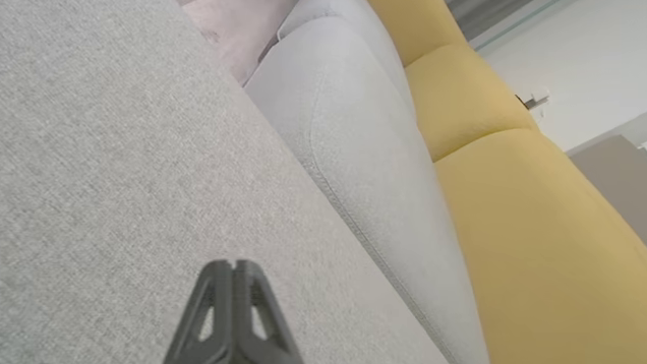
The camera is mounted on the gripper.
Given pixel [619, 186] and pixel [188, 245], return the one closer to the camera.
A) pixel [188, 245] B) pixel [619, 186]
A
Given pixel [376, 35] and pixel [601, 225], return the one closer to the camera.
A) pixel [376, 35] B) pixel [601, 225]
B
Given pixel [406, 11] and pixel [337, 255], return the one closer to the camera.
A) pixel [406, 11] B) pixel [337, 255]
B
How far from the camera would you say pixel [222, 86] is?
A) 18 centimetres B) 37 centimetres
B
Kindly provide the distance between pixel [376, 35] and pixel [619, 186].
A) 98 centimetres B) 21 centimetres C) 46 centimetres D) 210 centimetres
A
